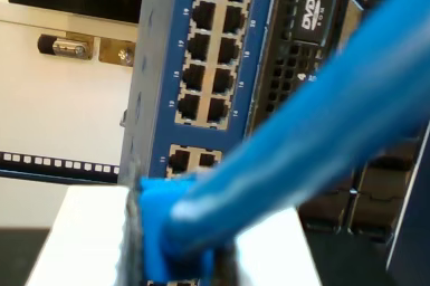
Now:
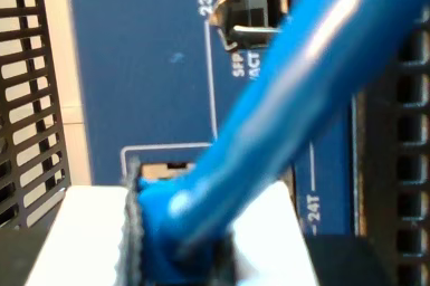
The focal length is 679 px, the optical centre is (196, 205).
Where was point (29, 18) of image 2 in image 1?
out of view
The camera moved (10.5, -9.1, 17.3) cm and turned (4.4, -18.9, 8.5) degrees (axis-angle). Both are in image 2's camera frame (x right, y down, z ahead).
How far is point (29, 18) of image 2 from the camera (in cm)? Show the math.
In image 1: out of view, so can't triangulate
Depth ≈ 48.9 cm
